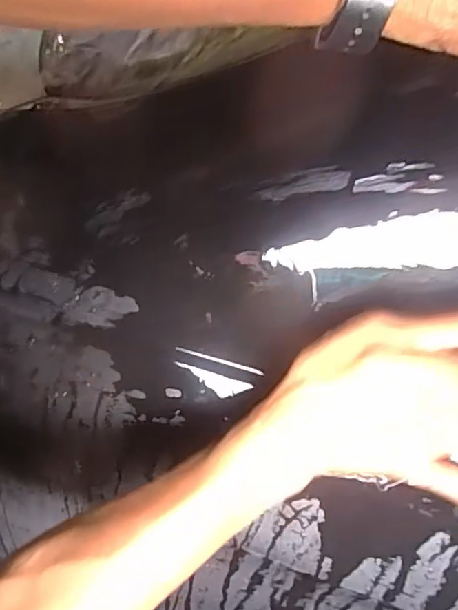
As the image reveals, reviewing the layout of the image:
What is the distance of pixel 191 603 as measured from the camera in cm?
47.0

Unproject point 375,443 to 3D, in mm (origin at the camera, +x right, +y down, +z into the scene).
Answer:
(79, 82, 313)

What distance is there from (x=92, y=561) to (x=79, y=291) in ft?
0.625

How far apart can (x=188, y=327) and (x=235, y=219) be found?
74 millimetres

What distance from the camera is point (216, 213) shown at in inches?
13.80

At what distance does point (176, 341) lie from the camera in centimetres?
37.2

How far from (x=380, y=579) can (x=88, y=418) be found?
0.248m

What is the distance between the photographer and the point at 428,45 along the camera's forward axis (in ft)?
0.991

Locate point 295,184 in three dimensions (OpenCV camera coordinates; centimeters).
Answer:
(3.1, -6.1, 33.5)

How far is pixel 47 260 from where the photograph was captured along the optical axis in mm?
384

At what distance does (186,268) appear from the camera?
35.9 cm

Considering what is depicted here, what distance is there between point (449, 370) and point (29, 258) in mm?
279

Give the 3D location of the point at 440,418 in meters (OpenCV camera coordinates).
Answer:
(0.109, 0.066, 0.307)

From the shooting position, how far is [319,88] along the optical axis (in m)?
0.356

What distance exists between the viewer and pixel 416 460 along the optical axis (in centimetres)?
32.1

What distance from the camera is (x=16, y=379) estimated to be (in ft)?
1.326
